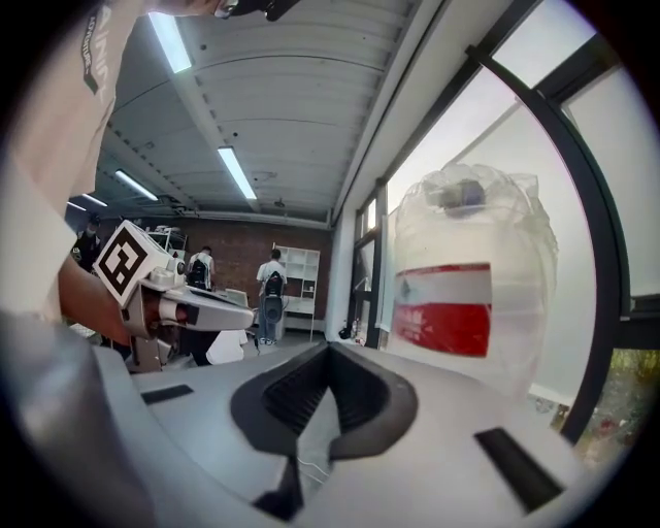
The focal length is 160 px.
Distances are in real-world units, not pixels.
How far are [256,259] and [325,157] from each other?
2.570 m

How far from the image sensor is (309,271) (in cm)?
336.0

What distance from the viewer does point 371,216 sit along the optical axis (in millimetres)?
2370

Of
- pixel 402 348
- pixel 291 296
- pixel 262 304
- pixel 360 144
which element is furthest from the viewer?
pixel 291 296

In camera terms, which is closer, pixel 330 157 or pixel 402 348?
pixel 402 348

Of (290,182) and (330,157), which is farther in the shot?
(290,182)

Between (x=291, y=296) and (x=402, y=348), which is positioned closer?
(x=402, y=348)

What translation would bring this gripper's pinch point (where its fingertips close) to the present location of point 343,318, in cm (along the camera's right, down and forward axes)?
(18.9, 79.5, 242.5)

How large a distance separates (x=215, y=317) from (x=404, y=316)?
0.232 m

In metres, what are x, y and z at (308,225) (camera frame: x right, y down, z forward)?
(-0.550, -0.957, 3.481)

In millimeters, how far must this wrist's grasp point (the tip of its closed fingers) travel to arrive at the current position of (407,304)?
139

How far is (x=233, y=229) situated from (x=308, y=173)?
2.330 meters

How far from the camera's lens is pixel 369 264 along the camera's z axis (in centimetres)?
234.7

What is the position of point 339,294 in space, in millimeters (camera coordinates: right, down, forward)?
(113, 452, 2572)

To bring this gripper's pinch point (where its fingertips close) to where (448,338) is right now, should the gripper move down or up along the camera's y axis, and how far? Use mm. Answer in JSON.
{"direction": "down", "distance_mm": 23}

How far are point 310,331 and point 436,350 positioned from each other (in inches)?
128.60

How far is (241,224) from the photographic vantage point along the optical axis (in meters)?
3.380

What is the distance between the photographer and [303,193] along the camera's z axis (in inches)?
112.17

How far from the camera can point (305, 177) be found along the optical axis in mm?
2404

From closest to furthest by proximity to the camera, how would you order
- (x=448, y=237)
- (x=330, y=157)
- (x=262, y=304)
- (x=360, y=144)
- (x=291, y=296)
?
(x=448, y=237), (x=360, y=144), (x=330, y=157), (x=262, y=304), (x=291, y=296)

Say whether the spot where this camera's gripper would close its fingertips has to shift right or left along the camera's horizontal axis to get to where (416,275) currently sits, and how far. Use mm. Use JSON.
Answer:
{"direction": "right", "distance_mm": 115}

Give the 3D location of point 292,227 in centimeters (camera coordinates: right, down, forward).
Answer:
(-95.3, -93.6, 355.2)

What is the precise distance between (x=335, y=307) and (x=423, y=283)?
244.7cm

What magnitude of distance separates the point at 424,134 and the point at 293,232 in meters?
3.077

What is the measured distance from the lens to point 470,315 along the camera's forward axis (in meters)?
0.125

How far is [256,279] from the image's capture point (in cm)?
331.9

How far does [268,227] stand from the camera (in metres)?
3.472
